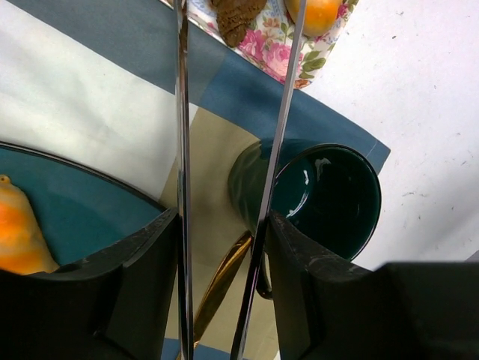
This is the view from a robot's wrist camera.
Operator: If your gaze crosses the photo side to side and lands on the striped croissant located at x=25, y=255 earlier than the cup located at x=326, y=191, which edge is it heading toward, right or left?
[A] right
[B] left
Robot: A
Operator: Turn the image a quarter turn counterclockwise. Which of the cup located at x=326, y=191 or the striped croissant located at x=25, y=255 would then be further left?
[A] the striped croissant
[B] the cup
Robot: B
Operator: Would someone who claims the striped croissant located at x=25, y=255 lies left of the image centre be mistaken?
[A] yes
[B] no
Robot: B
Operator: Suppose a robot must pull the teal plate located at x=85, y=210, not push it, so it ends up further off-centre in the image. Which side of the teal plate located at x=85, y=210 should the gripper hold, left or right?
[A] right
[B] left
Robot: B
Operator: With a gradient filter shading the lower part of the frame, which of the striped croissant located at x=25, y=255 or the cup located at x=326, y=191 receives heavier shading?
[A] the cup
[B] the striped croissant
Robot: B
